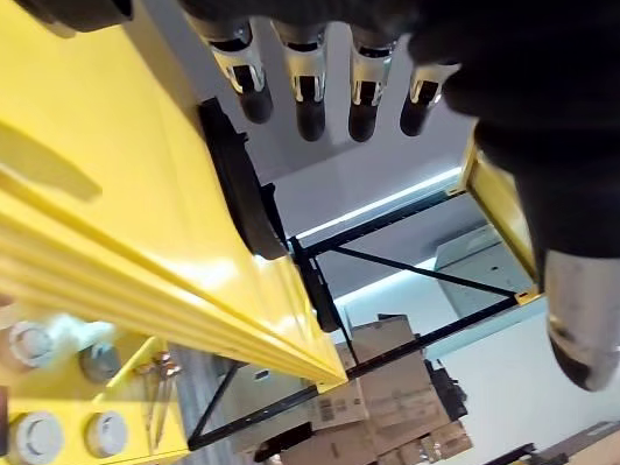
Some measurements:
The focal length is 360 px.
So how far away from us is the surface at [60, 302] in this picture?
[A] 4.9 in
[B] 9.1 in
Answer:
[B]
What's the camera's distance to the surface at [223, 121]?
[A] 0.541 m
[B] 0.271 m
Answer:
[A]
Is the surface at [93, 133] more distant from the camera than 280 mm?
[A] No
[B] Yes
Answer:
[A]
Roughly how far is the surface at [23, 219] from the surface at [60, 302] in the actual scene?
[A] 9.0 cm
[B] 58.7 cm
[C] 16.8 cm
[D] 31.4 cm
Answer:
[A]
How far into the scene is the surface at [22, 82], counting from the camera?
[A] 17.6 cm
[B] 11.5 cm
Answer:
[A]
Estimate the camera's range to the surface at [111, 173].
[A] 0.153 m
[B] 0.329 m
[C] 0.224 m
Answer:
[C]
